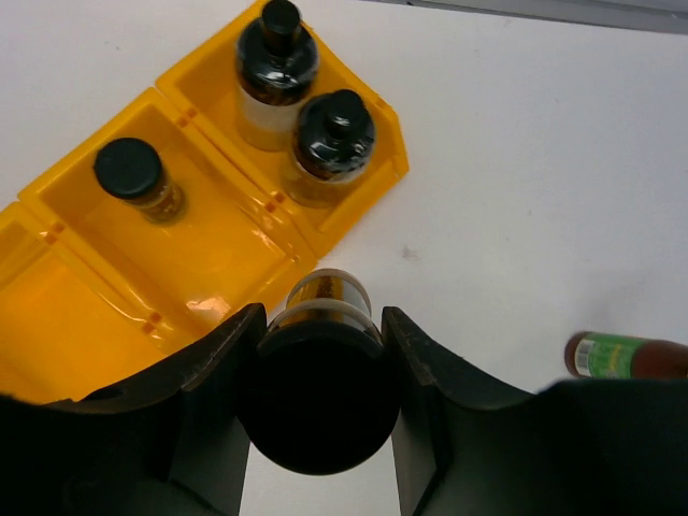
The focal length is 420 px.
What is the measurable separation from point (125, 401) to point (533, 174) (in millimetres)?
459

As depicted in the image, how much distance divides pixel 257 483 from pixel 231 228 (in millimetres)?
226

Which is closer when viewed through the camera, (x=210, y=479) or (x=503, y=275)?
(x=210, y=479)

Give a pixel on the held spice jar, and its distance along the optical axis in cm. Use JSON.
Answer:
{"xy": [326, 299], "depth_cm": 13.3}

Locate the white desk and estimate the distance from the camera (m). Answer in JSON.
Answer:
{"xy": [516, 172], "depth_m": 0.437}

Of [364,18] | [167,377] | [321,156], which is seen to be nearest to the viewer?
[167,377]

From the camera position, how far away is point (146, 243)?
36.2 cm

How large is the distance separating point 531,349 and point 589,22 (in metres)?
0.374

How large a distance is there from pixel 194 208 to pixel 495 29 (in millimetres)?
365

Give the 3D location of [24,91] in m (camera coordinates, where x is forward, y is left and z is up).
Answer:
(0.355, 0.270, 0.148)

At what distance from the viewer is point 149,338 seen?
0.290 m

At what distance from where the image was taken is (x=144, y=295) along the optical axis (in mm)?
291

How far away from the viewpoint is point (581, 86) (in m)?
0.459

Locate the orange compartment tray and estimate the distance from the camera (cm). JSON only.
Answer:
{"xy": [65, 312], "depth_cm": 34.4}

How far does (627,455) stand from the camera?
0.030m

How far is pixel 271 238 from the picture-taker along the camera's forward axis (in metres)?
0.372

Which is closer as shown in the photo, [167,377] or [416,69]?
[167,377]

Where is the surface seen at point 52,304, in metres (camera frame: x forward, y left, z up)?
(0.343, 0.237, -0.033)

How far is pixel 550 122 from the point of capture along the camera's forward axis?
449 millimetres

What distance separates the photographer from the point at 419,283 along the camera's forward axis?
40.9cm
